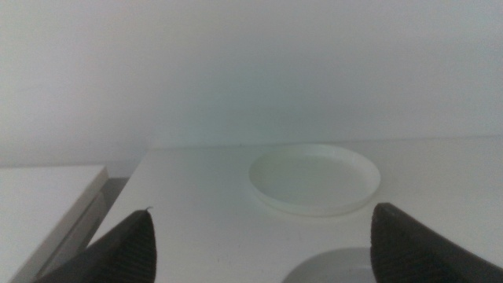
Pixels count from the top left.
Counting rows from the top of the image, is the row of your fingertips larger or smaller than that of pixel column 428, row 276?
smaller
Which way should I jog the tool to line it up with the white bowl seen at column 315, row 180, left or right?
right
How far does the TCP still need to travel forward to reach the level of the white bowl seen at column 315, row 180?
39.3 cm
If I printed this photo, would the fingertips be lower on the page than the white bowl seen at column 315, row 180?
yes
